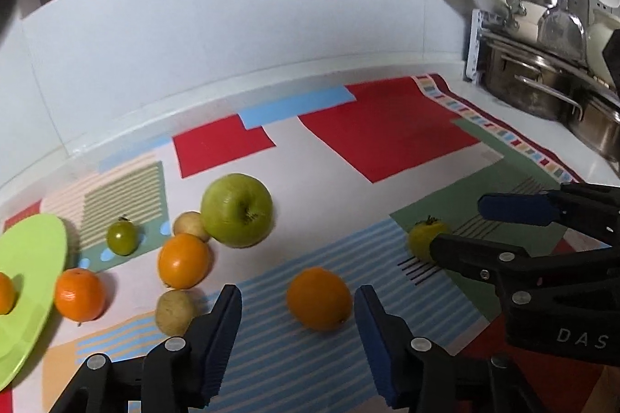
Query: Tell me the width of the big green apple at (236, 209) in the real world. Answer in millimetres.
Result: 47
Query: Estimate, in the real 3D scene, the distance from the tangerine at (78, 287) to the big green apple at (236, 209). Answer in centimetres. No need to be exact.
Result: 12
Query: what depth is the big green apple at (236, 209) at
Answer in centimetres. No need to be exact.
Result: 17
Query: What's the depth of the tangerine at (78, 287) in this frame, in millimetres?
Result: 138
